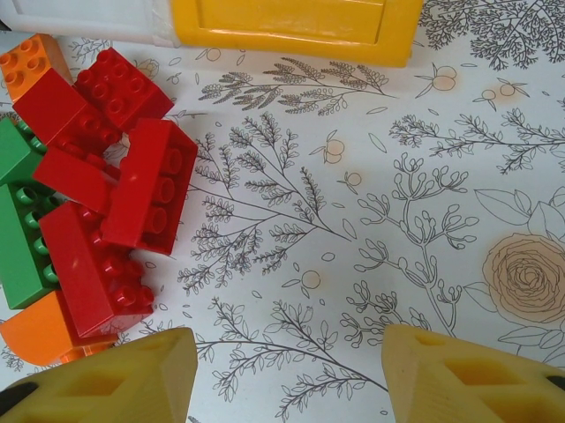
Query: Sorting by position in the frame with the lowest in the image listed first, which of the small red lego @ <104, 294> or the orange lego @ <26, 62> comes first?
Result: the small red lego
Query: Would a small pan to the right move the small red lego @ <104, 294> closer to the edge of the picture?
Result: yes
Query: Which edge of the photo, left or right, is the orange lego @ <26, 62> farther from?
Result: right
